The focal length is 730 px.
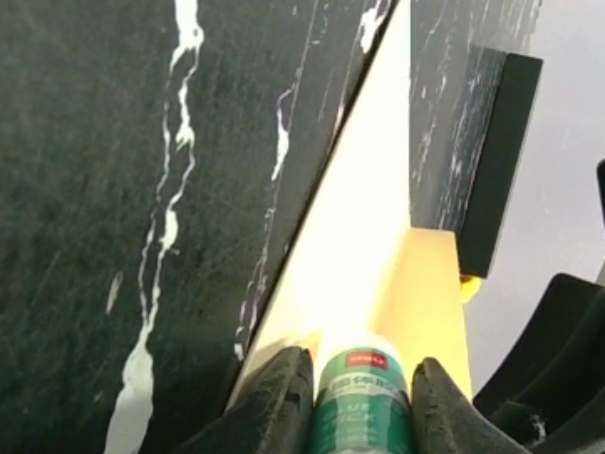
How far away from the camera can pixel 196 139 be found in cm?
9.2

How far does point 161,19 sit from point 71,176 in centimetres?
2.0

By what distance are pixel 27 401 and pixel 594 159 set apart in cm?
79.6

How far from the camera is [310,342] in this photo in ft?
0.53

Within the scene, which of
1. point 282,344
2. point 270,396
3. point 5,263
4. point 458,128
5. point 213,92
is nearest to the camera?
point 5,263

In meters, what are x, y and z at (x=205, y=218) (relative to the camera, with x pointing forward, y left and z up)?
(0.100, 0.013, 0.001)

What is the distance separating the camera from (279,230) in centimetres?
13.0

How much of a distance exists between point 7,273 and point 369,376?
0.259 feet

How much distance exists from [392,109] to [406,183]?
0.153ft

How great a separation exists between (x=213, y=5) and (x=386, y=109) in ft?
0.33

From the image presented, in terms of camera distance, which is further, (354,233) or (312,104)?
(354,233)

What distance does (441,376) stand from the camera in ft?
0.40

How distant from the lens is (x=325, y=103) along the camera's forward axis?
0.14 metres

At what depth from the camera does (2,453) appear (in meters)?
0.07

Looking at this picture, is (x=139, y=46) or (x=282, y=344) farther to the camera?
(x=282, y=344)

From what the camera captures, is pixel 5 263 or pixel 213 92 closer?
pixel 5 263

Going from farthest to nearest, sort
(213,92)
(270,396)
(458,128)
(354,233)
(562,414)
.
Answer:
(458,128)
(562,414)
(354,233)
(270,396)
(213,92)

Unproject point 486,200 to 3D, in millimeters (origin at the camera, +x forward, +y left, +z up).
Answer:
(507, -132, 19)

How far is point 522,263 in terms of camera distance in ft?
2.63

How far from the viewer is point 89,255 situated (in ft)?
0.25

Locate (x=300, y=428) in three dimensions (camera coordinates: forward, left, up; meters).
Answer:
(0.114, 0.000, -0.032)

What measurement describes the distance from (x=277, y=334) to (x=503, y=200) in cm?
39.8

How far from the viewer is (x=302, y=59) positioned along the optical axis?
0.396 ft
